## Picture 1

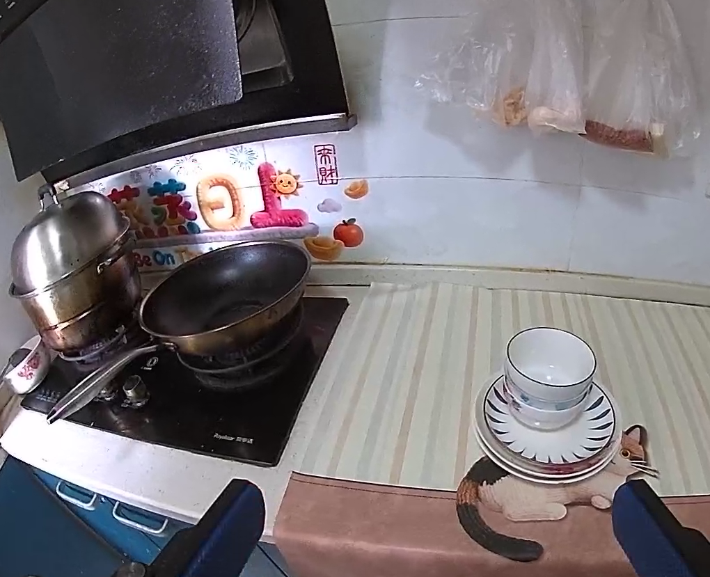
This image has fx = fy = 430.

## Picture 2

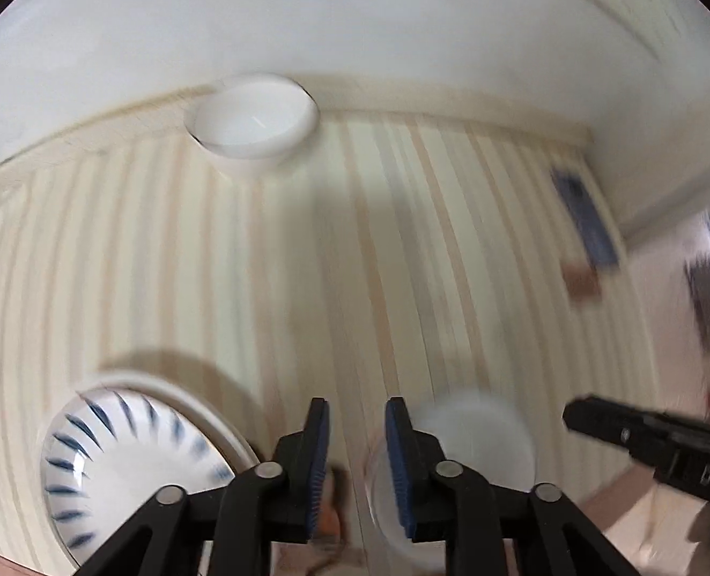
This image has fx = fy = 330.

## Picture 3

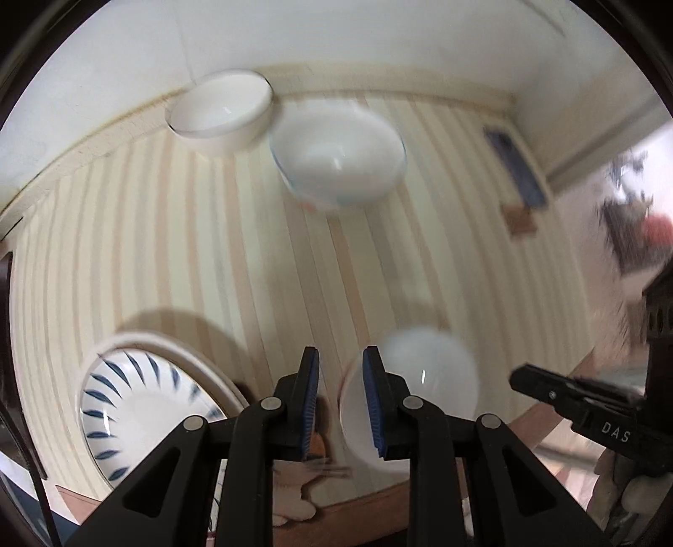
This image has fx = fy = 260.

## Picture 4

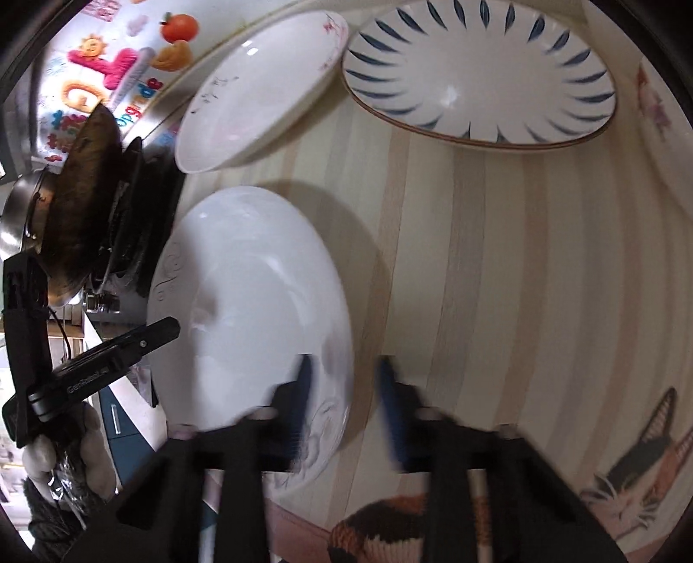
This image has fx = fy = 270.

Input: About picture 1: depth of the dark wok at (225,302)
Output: Estimated at 30.0 in.
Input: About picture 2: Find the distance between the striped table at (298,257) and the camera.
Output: 11.1 in, roughly.
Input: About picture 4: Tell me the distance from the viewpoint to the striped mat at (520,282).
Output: Around 4.2 in.
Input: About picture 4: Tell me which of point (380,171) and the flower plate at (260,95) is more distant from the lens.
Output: the flower plate at (260,95)
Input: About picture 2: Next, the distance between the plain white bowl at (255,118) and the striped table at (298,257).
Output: It comes to 6.9 in.
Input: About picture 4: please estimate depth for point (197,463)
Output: I'd estimate 2.4 in.
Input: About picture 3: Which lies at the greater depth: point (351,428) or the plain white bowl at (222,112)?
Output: I'd go with the plain white bowl at (222,112).
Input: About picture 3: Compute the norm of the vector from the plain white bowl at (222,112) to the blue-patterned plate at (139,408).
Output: It's about 13.6 in.
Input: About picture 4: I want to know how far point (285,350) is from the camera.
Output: Approximately 6.2 in.
